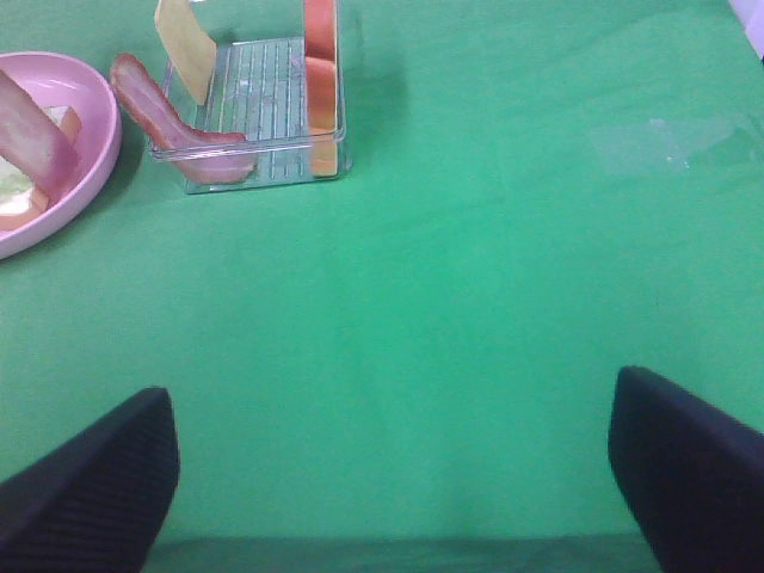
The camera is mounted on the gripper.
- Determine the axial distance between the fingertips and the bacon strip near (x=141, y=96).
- 30.5 cm
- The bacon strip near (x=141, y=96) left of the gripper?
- yes
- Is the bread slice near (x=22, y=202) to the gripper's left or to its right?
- left
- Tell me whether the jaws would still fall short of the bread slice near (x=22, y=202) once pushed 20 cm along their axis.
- yes
